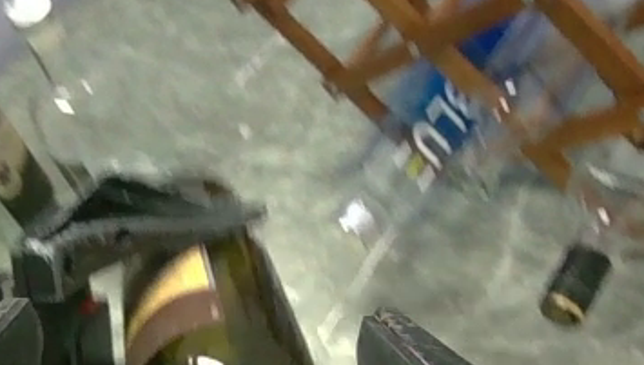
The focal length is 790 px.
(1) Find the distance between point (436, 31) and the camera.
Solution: Point (436, 31) sits about 0.54 metres away.
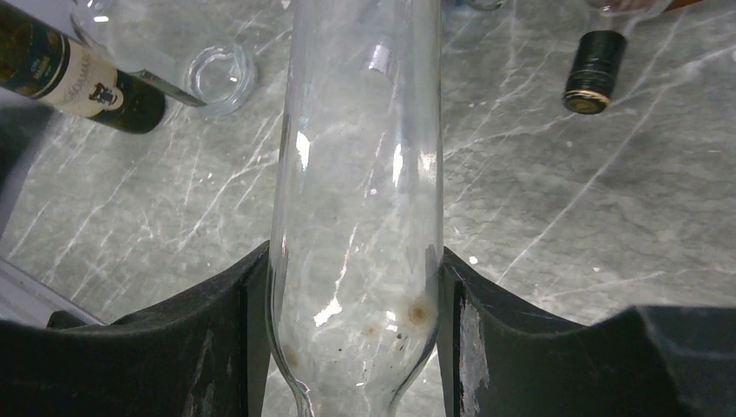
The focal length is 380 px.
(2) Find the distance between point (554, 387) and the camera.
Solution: Point (554, 387) sits about 0.05 metres away.
